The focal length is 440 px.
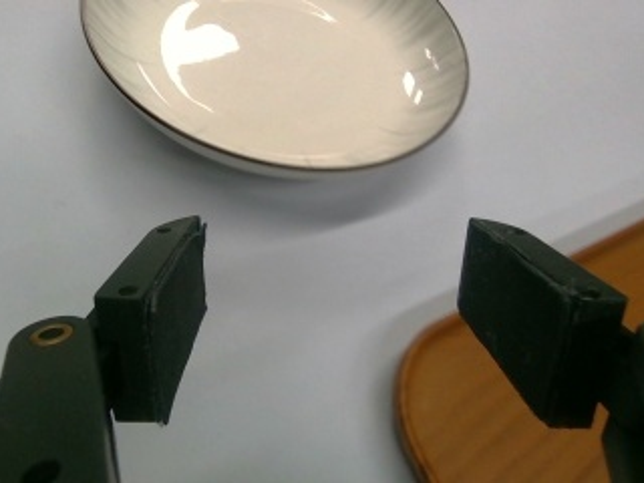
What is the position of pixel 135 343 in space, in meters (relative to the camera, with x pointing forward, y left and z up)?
(0.069, 0.030, -0.017)

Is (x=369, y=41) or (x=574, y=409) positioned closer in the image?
(x=574, y=409)

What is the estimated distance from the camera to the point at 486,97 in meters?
0.26

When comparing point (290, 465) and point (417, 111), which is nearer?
point (290, 465)

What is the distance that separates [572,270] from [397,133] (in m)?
0.14

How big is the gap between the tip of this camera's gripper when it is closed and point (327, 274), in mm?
68

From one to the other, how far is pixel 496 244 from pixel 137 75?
0.582 feet

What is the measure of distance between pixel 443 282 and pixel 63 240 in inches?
6.10

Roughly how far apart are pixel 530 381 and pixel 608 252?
174mm

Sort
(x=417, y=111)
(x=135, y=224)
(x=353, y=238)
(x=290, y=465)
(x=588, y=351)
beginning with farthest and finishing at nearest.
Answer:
(x=417, y=111) > (x=353, y=238) > (x=135, y=224) > (x=290, y=465) > (x=588, y=351)

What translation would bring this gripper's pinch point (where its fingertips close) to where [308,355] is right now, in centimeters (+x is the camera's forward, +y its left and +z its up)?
(5.0, 0.7, -4.0)

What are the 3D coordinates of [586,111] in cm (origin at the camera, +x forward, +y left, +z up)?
(28.4, -16.5, 8.1)

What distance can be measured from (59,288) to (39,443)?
120mm

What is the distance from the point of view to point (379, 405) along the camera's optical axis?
0.16 metres

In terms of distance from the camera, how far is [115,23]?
0.20m

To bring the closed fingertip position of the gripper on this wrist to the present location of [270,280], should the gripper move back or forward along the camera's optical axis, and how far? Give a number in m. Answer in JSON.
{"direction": "forward", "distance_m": 0.060}

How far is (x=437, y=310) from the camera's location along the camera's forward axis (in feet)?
0.61

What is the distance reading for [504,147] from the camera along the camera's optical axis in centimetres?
24.6

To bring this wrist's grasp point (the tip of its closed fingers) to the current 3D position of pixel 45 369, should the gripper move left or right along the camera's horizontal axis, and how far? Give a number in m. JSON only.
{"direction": "left", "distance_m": 0.041}

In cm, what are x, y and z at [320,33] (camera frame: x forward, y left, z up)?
(25.1, 0.1, 12.0)

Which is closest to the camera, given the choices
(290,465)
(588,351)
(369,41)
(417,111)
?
(588,351)

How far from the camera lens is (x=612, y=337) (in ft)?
0.24

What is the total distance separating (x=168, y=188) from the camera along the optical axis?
179mm

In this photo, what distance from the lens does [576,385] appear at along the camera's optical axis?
0.08 metres

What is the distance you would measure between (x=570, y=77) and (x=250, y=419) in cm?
29.5

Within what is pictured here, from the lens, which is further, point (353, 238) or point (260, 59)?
point (260, 59)

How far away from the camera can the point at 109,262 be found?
158 mm
